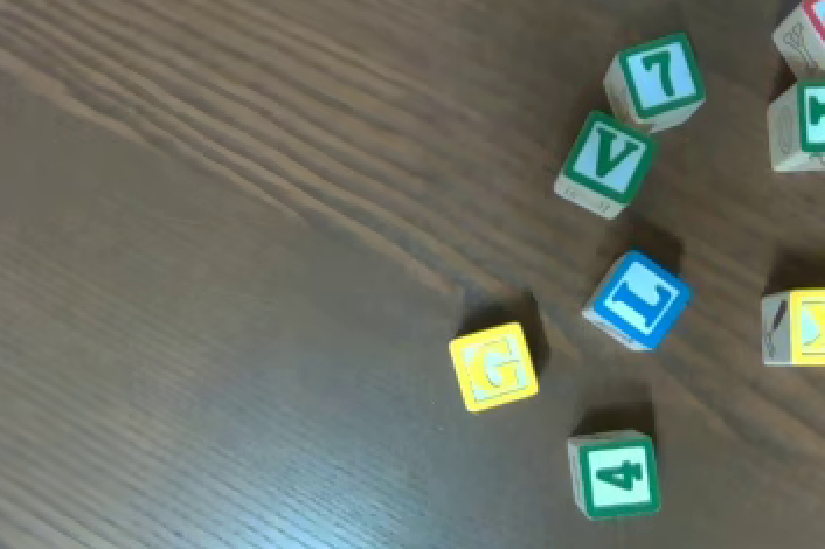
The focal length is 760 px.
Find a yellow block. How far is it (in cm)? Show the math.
Location: (491, 358)
Endpoints: (457, 377), (529, 357)
Size in pixels = √((529 - 457)² + (377 - 357)²) = 75 px
Real size ≈ 3.0 cm
Distance from the camera = focal length · real size / size in pixels = 760 · 3.0 / 75 = 30.4 cm
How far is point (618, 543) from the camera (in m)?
0.33
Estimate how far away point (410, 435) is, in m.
0.34
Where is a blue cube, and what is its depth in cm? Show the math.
Location: (643, 295)
Endpoints: (613, 337), (663, 267)
Size in pixels = √((663 - 613)² + (337 - 267)²) = 86 px
Real size ≈ 3.5 cm
Distance from the camera = focal length · real size / size in pixels = 760 · 3.5 / 86 = 30.9 cm
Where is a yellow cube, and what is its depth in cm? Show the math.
Location: (814, 318)
Endpoints: (814, 290), (814, 365)
Size in pixels = 365 - 290 = 75 px
Real size ≈ 3.0 cm
Distance from the camera = focal length · real size / size in pixels = 760 · 3.0 / 75 = 30.4 cm
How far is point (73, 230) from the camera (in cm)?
34.5
